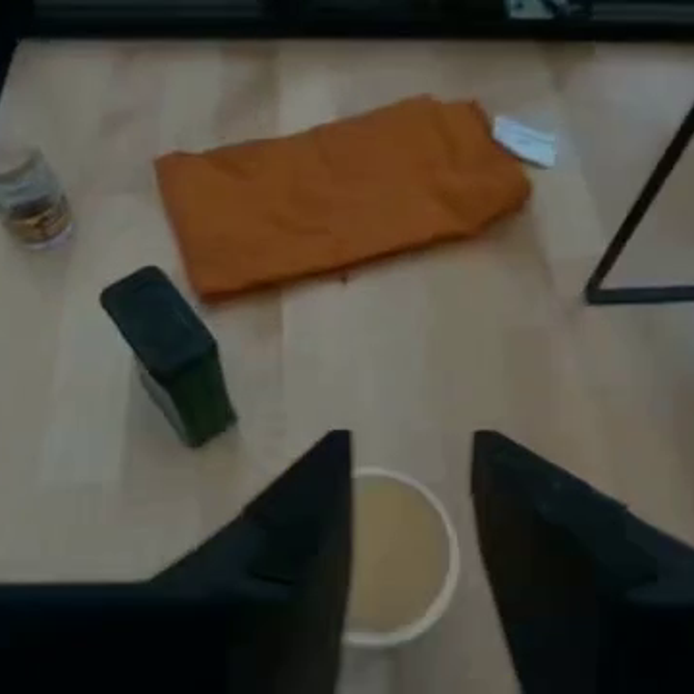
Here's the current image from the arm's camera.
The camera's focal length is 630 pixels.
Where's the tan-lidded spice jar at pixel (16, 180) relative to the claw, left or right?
left

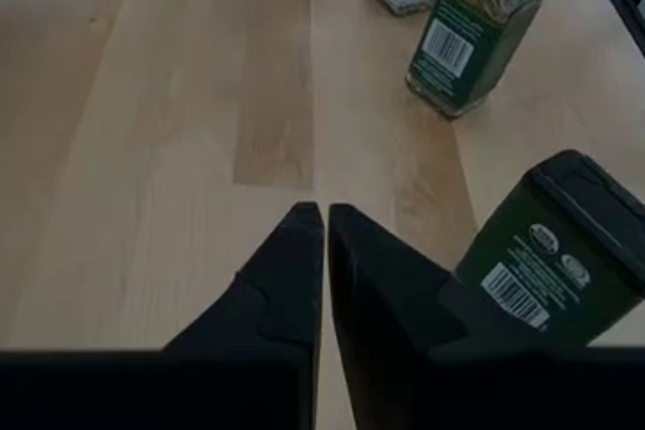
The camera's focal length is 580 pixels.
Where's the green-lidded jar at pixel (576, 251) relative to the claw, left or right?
right

